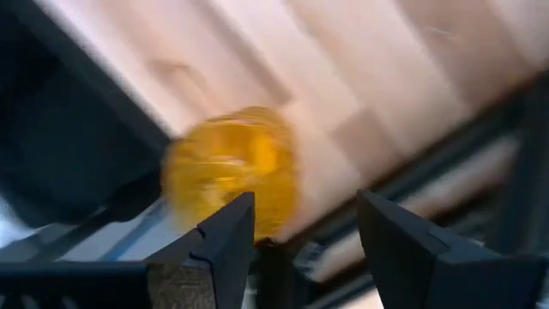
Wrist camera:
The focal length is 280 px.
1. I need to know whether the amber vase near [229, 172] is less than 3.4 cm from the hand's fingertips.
No
